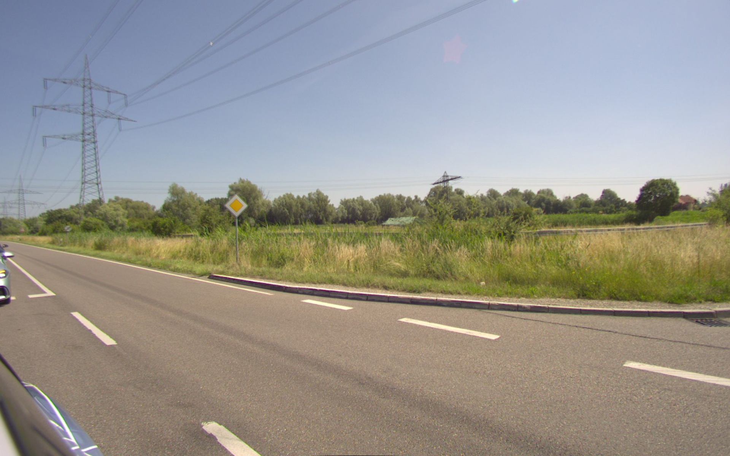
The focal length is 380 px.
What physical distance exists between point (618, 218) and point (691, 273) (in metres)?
67.7

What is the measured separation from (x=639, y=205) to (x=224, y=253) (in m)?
72.3

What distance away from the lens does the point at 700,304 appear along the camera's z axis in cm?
668

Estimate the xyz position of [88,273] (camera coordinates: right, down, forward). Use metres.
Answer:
(-10.88, 1.81, 15.25)

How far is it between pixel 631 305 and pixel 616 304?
0.71 feet

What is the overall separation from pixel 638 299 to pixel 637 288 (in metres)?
0.24

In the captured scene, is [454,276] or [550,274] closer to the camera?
[550,274]

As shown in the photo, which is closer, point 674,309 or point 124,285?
point 674,309

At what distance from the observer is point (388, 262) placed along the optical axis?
35.2ft

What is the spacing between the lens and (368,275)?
433 inches

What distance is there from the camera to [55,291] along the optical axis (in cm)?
1012

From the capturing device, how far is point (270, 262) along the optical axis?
49.0ft

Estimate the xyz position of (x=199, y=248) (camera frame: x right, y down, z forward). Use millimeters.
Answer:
(-8769, 1171, 20784)

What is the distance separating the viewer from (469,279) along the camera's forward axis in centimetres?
941

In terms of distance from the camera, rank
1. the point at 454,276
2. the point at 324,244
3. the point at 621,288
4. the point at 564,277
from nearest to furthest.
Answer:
1. the point at 621,288
2. the point at 564,277
3. the point at 454,276
4. the point at 324,244

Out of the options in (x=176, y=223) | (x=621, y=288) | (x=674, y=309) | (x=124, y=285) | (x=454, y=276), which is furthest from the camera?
(x=176, y=223)

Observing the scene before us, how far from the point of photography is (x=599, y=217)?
226ft

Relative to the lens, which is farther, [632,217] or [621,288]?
[632,217]

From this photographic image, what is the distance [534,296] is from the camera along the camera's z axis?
759 centimetres

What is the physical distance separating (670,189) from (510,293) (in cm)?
7458

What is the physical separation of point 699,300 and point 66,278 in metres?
17.7

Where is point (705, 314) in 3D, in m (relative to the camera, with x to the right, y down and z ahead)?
(5.47, 1.34, 5.99)

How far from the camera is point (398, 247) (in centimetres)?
1167
